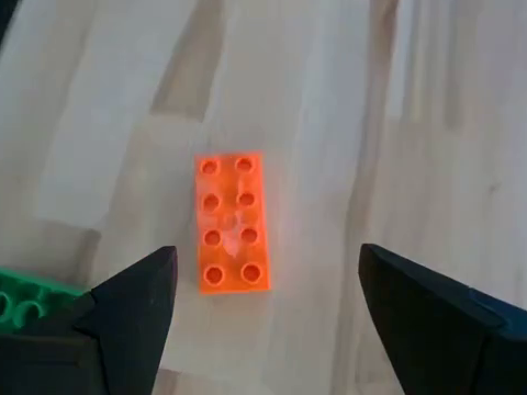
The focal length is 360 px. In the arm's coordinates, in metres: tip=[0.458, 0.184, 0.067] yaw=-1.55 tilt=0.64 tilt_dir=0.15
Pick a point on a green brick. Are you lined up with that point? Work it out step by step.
Green brick: pixel (7, 302)
Where the gripper would land if lowered straight down: (273, 273)
Gap right in the image ≈ -0.119 m
Gap up in the image ≈ -0.014 m
Image right, in the arm's axes = (cos(yaw), sin(yaw)) = (cos(-1.55), sin(-1.55)) = (0.021, -1.000)
Image up, in the arm's axes = (-sin(yaw), cos(yaw)) = (1.000, 0.021)
Move = gap right · image right + gap up · image up = -0.119 · (0.021, -1.000) + (-0.014) · (1.000, 0.021) = (-0.016, 0.119) m
New position = tip + move = (0.458, 0.184) + (-0.016, 0.119) = (0.442, 0.303) m
Distance to move = √((-0.016)² + 0.119²) = 0.120 m
Lined up (within 0.02 m)? 0.120 ≥ 0.02, so no
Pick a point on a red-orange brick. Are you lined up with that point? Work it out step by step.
Red-orange brick: pixel (232, 223)
Where the gripper would land if lowered straight down: (273, 273)
Gap right in the image ≈ -0.019 m
Gap up in the image ≈ 0.021 m
Image right, in the arm's axes = (cos(yaw), sin(yaw)) = (cos(-1.55), sin(-1.55)) = (0.021, -1.000)
Image up, in the arm's axes = (-sin(yaw), cos(yaw)) = (1.000, 0.021)
Move = gap right · image right + gap up · image up = -0.019 · (0.021, -1.000) + 0.021 · (1.000, 0.021) = (0.021, 0.019) m
New position = tip + move = (0.458, 0.184) + (0.021, 0.019) = (0.479, 0.203) m
Distance to move = √(0.021² + 0.019²) = 0.028 m
Lined up (within 0.02 m)? 0.028 ≥ 0.02, so no
